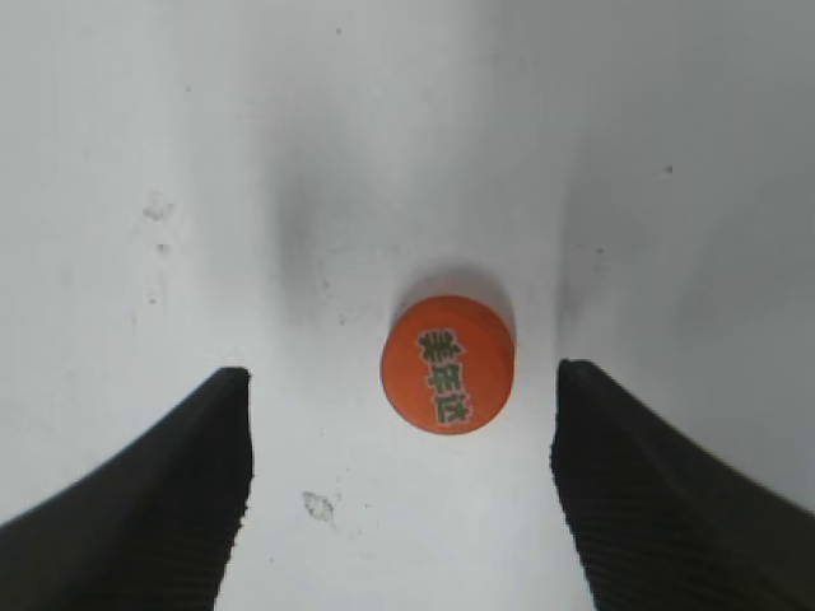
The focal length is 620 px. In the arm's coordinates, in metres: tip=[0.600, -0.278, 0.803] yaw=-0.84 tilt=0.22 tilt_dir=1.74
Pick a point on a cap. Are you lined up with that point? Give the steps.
Cap: pixel (447, 364)
Spot straight below the gripper: (410, 395)
Offset right in the image ≈ 0.007 m
Offset up in the image ≈ 0.008 m
Image right, in the arm's axes = (cos(yaw), sin(yaw)) = (cos(-0.84), sin(-0.84)) = (0.667, -0.745)
Image up, in the arm's axes = (-sin(yaw), cos(yaw)) = (0.745, 0.667)
Move = offset right × image right + offset up × image up = 0.007 × (0.667, -0.745) + 0.008 × (0.745, 0.667) = (0.011, 0.000) m
Target = tip + move = (0.600, -0.278) + (0.011, 0.000) = (0.611, -0.278) m
Distance to move = √(0.011² + 0.000²) = 0.011 m
Lined up (within 0.02 m)? 0.011 < 0.02, so yes
